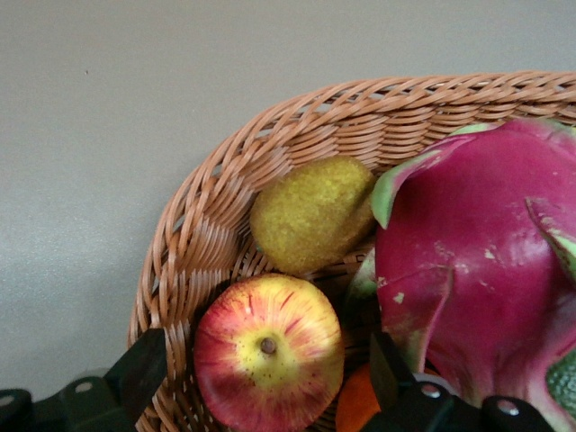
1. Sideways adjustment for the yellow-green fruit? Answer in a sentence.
Centering the tool tip on the yellow-green fruit calls for a sideways translation of 0.8 inches to the right.
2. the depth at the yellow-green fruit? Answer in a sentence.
The distance from the camera to the yellow-green fruit comes out to 6.2 inches.
